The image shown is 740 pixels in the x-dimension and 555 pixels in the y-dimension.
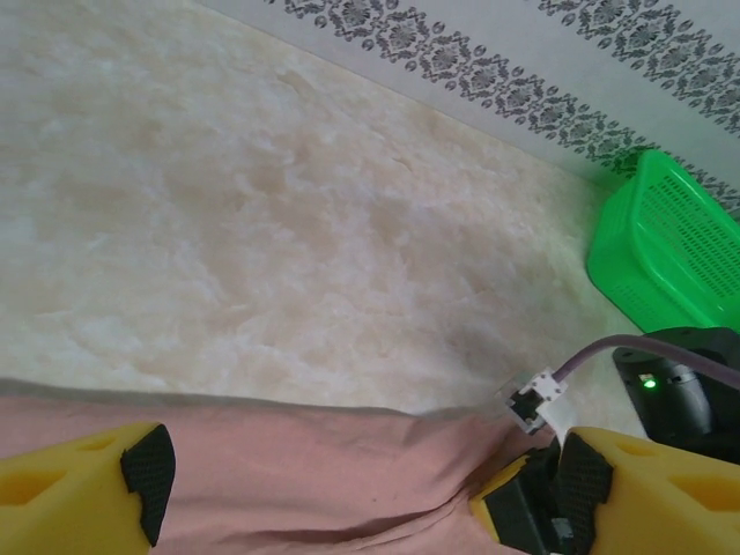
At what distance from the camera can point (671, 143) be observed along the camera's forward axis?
658mm

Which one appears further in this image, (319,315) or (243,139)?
(243,139)

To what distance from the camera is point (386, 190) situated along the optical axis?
51.0cm

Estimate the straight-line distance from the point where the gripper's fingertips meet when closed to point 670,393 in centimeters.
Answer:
26.2

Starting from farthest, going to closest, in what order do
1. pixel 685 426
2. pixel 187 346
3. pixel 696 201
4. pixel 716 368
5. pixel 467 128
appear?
pixel 696 201
pixel 467 128
pixel 187 346
pixel 685 426
pixel 716 368

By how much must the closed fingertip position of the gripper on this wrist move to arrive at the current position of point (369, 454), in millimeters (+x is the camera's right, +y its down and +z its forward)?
(5, 109, 280)

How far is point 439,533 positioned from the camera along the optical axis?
0.373 m

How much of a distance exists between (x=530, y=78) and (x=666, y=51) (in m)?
0.153

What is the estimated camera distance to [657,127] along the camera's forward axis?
632 millimetres

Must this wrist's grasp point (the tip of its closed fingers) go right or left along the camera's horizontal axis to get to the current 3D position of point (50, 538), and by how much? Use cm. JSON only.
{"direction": "left", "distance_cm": 4.2}

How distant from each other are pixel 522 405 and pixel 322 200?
0.267 m

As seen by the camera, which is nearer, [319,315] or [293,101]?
[319,315]

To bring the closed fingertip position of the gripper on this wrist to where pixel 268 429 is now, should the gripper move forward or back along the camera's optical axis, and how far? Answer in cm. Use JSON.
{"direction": "forward", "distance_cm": 25.2}

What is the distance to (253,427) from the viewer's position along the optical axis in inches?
13.45

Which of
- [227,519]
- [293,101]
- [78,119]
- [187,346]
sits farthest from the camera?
[293,101]

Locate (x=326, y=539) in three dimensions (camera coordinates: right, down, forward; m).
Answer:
(-0.026, 0.191, 0.334)

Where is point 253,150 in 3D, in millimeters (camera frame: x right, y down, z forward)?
(-107, -128, 446)

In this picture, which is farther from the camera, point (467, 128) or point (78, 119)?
point (467, 128)

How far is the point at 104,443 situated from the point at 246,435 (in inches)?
10.74

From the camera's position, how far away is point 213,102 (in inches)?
17.57

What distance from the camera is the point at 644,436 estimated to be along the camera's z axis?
557mm

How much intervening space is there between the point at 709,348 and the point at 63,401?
394mm

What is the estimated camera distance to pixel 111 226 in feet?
1.163

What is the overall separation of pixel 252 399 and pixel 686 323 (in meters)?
0.547

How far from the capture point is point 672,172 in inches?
26.45

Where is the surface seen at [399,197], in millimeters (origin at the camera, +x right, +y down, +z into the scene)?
(42, -95, 516)

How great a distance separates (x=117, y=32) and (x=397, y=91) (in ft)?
1.051
